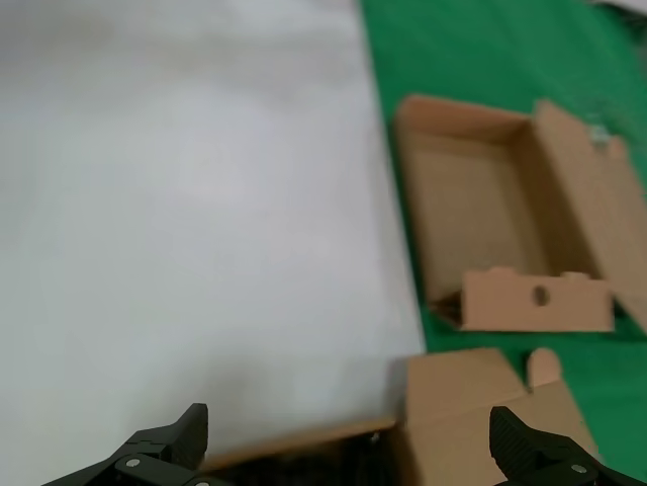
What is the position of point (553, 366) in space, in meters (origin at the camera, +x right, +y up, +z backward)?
(0.229, -0.121, -0.395)

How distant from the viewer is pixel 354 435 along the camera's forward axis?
0.917 ft

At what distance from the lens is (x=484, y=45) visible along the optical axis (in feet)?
2.09

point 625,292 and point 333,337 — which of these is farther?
point 625,292

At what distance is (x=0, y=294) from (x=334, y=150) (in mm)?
317

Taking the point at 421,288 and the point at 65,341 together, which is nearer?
the point at 65,341

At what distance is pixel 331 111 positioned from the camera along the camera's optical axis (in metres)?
0.46

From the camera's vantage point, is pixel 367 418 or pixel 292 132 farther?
pixel 292 132

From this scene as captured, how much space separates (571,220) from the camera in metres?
0.44

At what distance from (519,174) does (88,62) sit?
1.669ft

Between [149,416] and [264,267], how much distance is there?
140 mm

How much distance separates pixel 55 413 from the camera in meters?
0.25

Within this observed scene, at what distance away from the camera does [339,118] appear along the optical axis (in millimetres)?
461

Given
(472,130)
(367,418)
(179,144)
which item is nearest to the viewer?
(367,418)

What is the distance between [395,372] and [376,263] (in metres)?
0.10

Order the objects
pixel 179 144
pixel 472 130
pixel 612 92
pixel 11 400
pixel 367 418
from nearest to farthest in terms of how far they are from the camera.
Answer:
pixel 11 400
pixel 367 418
pixel 179 144
pixel 472 130
pixel 612 92

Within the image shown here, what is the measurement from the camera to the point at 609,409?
394 millimetres

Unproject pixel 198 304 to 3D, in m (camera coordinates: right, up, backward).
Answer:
(-0.100, -0.046, -0.311)

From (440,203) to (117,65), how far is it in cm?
37.2

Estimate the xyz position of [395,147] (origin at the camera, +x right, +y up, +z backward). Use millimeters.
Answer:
(82, 115, -466)

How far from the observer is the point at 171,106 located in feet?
1.29

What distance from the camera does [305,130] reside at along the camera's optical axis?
1.433 feet

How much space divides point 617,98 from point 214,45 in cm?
67.1
